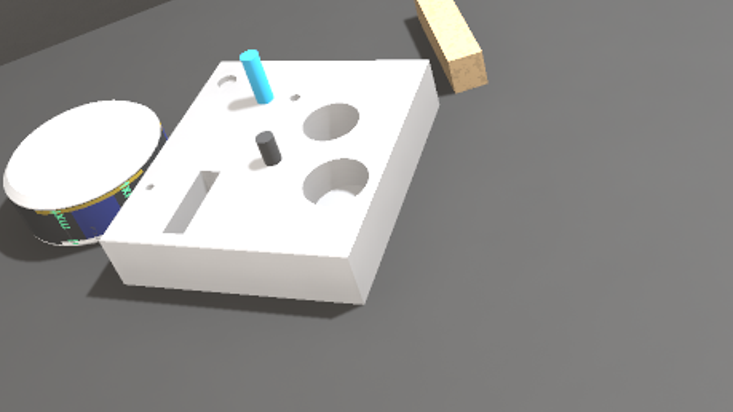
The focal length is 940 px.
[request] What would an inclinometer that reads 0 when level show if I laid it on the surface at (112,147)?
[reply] Approx. 0 deg.
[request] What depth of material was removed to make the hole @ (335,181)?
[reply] Approx. 1.8 cm.
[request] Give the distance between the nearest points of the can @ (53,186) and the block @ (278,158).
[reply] Approx. 0.4 cm.
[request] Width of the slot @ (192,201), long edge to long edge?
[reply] Approx. 1.1 cm.
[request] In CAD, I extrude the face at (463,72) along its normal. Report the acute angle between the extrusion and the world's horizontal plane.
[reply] Approx. 0 deg.
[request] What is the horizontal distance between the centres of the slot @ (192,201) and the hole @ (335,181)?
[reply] Approx. 7.0 cm.
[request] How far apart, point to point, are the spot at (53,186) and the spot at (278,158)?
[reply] Approx. 11.8 cm.
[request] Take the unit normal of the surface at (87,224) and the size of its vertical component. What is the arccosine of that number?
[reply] Approx. 90 deg.
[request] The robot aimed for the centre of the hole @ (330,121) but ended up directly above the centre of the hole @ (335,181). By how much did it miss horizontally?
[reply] Approx. 4.6 cm.
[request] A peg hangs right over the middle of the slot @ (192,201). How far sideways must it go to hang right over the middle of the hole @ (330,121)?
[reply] Approx. 7.9 cm.
